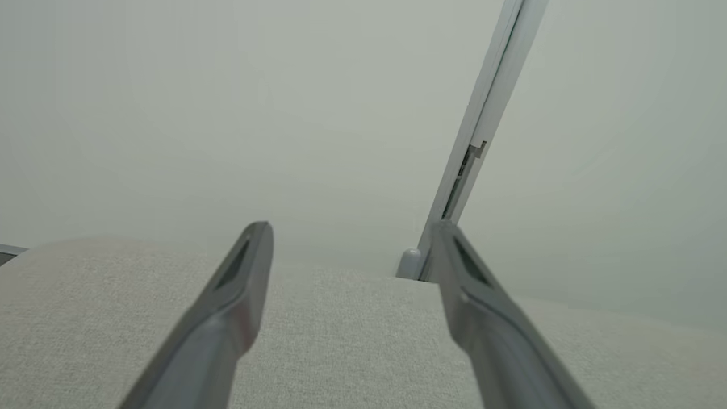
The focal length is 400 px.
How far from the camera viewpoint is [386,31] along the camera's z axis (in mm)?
669

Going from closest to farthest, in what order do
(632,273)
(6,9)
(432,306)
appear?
(432,306) → (6,9) → (632,273)

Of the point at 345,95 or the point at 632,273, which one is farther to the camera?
the point at 632,273

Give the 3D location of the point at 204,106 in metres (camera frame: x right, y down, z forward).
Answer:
(-0.282, -0.174, 0.695)

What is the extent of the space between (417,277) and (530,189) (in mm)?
300

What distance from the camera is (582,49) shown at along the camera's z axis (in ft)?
2.305

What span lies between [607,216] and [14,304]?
98.4 cm

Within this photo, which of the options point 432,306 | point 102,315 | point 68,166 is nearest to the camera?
point 102,315

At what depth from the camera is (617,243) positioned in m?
0.877

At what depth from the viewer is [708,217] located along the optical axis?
0.866 m

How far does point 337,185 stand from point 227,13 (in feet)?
1.165

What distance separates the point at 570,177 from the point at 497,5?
0.370m

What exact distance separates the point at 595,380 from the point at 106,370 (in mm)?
457

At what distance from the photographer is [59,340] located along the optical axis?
0.308 m

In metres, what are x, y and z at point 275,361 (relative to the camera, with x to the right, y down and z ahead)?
(-0.075, 0.135, 0.336)

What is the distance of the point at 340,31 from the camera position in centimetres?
66.3

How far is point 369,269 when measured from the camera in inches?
34.02

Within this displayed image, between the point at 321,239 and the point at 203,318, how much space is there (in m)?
0.755

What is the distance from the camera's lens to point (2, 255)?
0.807 meters

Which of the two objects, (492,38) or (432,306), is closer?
(432,306)

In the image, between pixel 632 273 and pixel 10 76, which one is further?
pixel 632 273

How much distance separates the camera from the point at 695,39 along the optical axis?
70.7cm

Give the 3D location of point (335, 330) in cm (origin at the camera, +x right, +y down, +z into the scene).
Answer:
(-2.8, 12.5, 39.0)
